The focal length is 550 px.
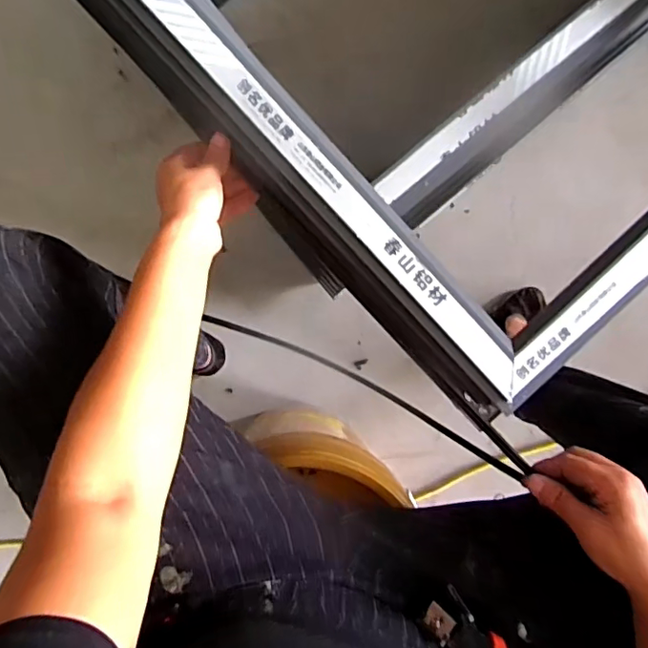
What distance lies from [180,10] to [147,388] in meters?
0.307

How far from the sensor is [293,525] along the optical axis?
46.5cm

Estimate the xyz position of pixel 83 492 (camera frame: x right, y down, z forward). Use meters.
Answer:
(-0.153, 0.107, 0.345)

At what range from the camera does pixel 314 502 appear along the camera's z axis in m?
0.487

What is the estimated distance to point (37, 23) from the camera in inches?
34.35

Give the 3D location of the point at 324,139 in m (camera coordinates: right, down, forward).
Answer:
(0.000, -0.156, 0.472)

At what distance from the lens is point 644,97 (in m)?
0.931

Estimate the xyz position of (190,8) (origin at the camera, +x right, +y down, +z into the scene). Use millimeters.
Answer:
(-109, -258, 456)

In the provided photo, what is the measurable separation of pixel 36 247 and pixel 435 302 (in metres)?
0.352

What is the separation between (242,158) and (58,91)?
56.2cm

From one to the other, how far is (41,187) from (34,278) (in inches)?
22.30

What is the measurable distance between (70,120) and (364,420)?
2.276 feet

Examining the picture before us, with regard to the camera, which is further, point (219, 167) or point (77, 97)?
point (77, 97)

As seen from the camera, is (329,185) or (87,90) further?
(87,90)

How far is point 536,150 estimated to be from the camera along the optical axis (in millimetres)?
896

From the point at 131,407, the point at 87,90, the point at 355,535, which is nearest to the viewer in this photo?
the point at 131,407

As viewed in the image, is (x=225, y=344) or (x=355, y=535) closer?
(x=355, y=535)

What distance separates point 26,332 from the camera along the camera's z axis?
17.37 inches

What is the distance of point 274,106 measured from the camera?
461mm

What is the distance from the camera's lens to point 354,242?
0.478 metres

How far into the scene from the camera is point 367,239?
1.541 ft

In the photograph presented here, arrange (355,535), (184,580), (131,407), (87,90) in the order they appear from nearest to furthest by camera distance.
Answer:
(131,407) < (184,580) < (355,535) < (87,90)

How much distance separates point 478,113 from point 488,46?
50.0 centimetres
